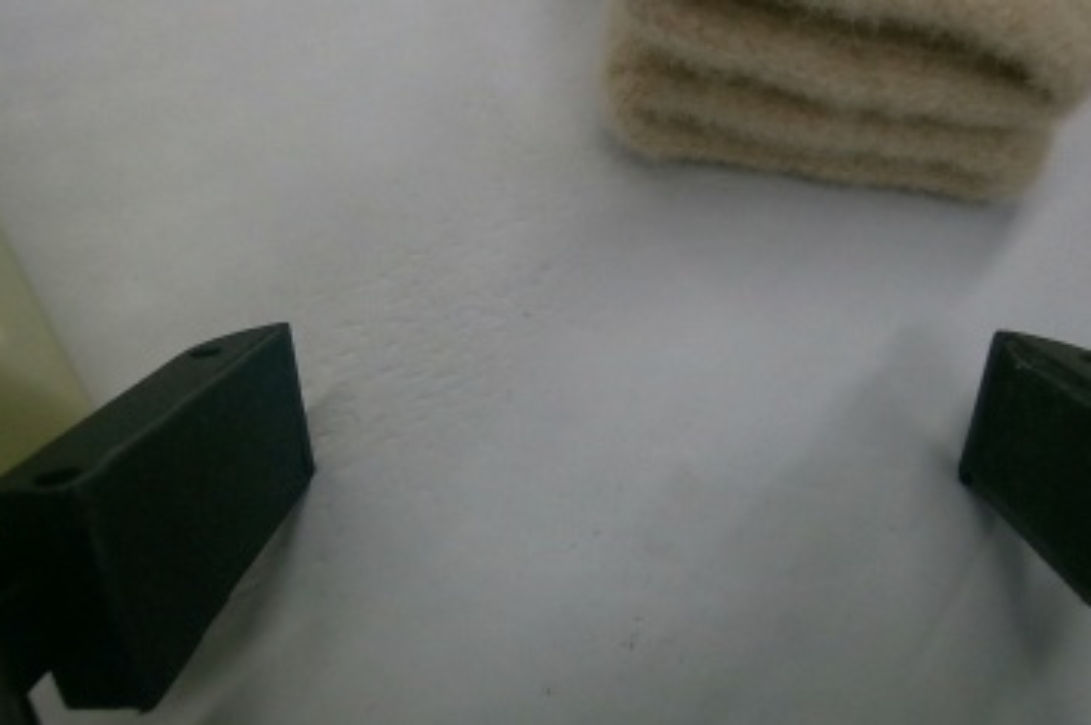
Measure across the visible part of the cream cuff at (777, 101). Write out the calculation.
Actual size ≈ 6.8 cm
Edges: (610, 101), (1083, 101)
Apparent size = 1083 - 610 = 473 px
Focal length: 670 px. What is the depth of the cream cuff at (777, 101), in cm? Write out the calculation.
Depth = focal length · actual size / apparent size = 670 · 6.8 / 473 = 9.6 cm
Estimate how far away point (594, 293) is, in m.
0.11
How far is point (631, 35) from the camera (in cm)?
10.0
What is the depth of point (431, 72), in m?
0.12
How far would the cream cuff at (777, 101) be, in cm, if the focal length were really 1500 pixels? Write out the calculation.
Depth = focal length · actual size / apparent size = 1500 · 6.8 / 473 = 21.6 cm
